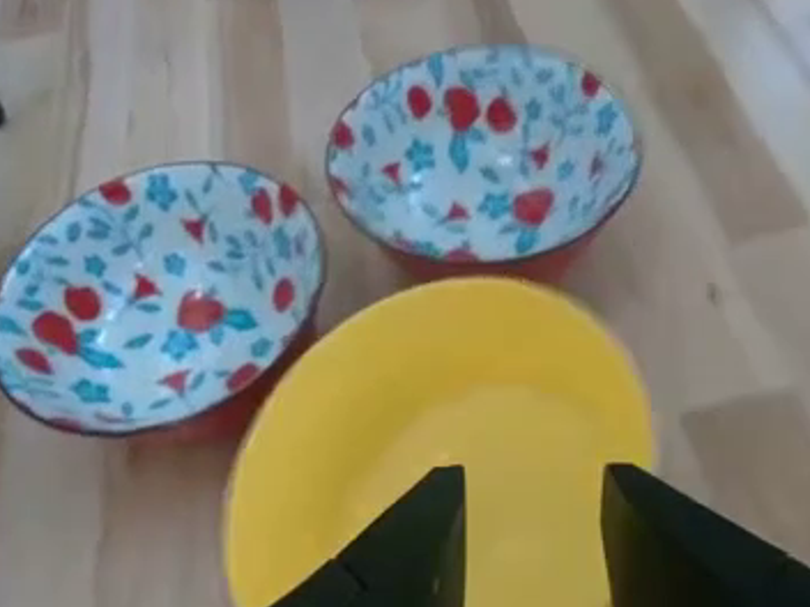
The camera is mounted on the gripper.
the patterned bowl near x=484, y=148 vertical misalignment, end effector frame	Up 1.4 inches
the plain yellow bowl near x=470, y=375 horizontal side vs hand	Left
